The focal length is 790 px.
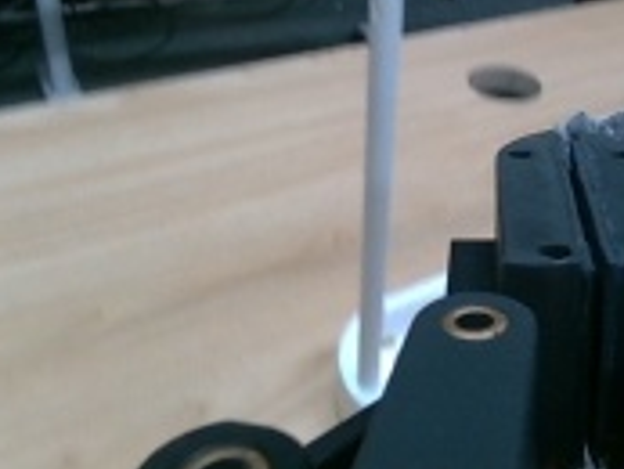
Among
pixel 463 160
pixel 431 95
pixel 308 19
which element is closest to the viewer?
pixel 463 160

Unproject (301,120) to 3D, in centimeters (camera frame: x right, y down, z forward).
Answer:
(-0.5, -6.5, 45.4)

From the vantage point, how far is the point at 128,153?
1.399 ft

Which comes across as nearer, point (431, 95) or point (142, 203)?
point (142, 203)

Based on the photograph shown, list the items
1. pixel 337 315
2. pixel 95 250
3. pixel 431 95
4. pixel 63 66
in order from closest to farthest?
pixel 337 315, pixel 95 250, pixel 431 95, pixel 63 66

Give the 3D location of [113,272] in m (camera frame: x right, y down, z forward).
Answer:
(-0.080, 0.015, 0.357)

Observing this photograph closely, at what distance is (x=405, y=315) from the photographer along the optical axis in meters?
0.302

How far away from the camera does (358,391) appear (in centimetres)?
27.1

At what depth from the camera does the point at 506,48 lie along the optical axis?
0.538 meters

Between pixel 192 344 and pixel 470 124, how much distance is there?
216 millimetres

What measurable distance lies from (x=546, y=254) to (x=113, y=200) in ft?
1.108

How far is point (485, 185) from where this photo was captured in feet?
1.336

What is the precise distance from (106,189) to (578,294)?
350mm

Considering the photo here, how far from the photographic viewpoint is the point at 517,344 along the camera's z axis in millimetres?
66

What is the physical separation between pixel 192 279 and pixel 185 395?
61mm

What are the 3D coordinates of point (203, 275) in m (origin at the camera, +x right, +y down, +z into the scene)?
(-0.043, 0.017, 0.355)

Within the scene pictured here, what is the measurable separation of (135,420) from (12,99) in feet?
4.997

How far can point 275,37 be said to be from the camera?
1.948m

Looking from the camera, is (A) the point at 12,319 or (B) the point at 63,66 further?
(B) the point at 63,66

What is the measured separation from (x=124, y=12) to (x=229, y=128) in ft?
5.584

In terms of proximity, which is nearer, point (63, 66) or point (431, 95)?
point (431, 95)

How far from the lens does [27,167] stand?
0.417 metres

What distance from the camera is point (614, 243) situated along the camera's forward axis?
77 millimetres
